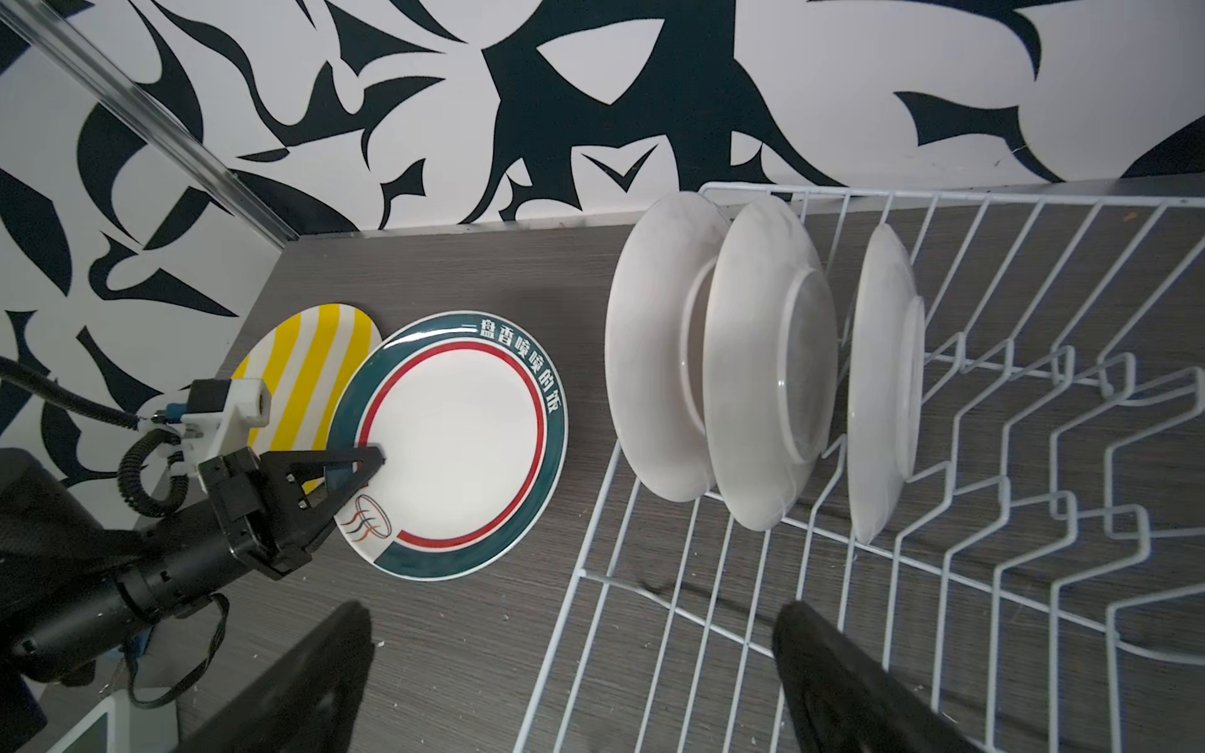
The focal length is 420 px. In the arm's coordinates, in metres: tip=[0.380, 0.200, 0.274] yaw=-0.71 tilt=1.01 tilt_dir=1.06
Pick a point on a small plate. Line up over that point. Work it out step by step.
Small plate: pixel (454, 396)
Where the gripper would land: (698, 633)
Gap right in the image: about -0.178 m
Gap up in the image: about 0.167 m
Image right, in the arm's axes = (cos(yaw), sin(yaw)) = (cos(-0.71), sin(-0.71)) = (0.758, -0.652)
Image up, in the arm's axes = (-sin(yaw), cos(yaw)) = (0.652, 0.758)
Move = gap right * image right + gap up * image up = -0.178 * (0.758, -0.652) + 0.167 * (0.652, 0.758) = (-0.026, 0.243) m
Goal = tip + move = (0.380, 0.200) + (-0.026, 0.243) = (0.354, 0.443) m
Distance to move = sqrt((-0.026)^2 + 0.243^2) = 0.244 m
Lined up to begin with (within 0.02 m)? 0.244 >= 0.02, so no
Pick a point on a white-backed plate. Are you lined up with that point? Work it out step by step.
White-backed plate: pixel (667, 260)
Where the gripper would land: (698, 633)
Gap right in the image: about 0.020 m (measured in the arm's xy plane; from this camera angle, the point appears left of the landing spot)
Gap up in the image: about 0.177 m
Image right, in the arm's axes = (cos(yaw), sin(yaw)) = (cos(-0.71), sin(-0.71)) = (0.758, -0.652)
Image up, in the arm's axes = (-sin(yaw), cos(yaw)) = (0.652, 0.758)
Move = gap right * image right + gap up * image up = 0.020 * (0.758, -0.652) + 0.177 * (0.652, 0.758) = (0.131, 0.121) m
Goal = tip + move = (0.380, 0.200) + (0.131, 0.121) = (0.511, 0.321) m
Distance to move = sqrt(0.131^2 + 0.121^2) = 0.178 m
Lined up (within 0.02 m)? 0.178 >= 0.02, so no
